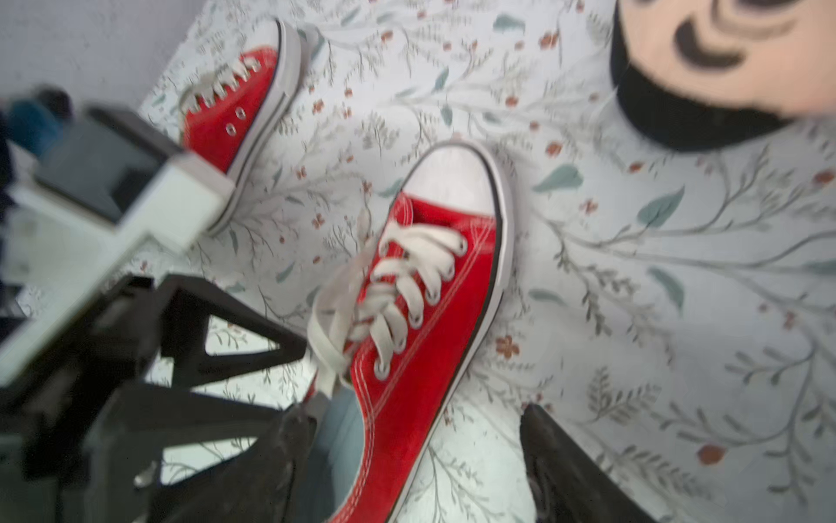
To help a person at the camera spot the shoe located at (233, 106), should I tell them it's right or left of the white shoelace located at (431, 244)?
Left

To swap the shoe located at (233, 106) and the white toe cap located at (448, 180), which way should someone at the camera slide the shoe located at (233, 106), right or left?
Right

